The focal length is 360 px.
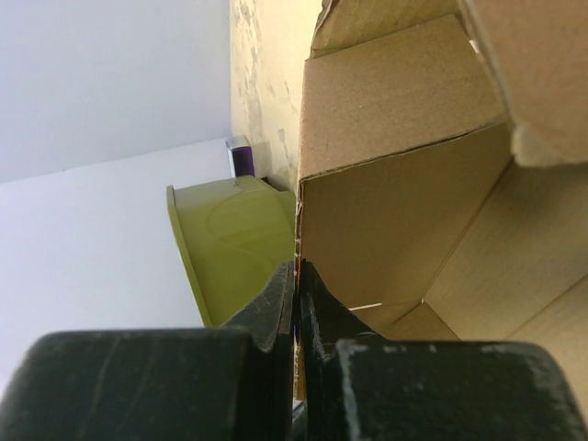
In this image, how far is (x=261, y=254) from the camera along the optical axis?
47.1cm

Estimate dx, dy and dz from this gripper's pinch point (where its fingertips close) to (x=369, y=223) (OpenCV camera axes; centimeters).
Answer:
(3.2, -1.9, 1.5)

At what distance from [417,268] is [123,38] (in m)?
0.565

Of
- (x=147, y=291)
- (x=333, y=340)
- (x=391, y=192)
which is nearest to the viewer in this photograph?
(x=333, y=340)

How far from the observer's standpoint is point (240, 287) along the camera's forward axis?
0.468m

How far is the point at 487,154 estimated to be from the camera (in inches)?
5.49

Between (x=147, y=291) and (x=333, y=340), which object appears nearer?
(x=333, y=340)

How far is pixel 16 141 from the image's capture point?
0.653 m

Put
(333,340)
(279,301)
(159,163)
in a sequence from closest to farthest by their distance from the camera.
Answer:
(333,340) < (279,301) < (159,163)

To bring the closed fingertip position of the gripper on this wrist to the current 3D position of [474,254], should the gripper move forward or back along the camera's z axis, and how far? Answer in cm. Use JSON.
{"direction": "forward", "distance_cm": 4.5}

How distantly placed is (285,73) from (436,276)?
0.289 meters

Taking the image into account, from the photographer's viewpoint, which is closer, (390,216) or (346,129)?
(346,129)

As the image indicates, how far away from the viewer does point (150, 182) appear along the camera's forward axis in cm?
82.7

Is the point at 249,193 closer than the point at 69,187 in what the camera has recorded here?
Yes

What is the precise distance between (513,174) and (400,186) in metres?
0.052

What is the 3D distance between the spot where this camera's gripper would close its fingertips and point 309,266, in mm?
12

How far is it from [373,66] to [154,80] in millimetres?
627

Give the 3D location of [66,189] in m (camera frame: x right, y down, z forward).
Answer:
(-0.515, -0.080, 0.784)

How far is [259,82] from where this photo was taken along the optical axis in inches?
20.39

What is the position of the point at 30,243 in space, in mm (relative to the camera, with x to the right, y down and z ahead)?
(-559, 37, 737)

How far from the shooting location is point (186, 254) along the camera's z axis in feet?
1.410

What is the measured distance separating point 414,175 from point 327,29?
63 mm

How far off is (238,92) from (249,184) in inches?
8.74

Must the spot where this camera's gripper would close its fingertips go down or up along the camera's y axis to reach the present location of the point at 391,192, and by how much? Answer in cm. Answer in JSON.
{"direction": "up", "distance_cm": 3.2}

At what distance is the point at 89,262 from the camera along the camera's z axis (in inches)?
29.53

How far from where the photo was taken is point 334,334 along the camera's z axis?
3.04 inches

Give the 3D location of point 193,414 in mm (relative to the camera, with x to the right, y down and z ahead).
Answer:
(-9, 15, 29)
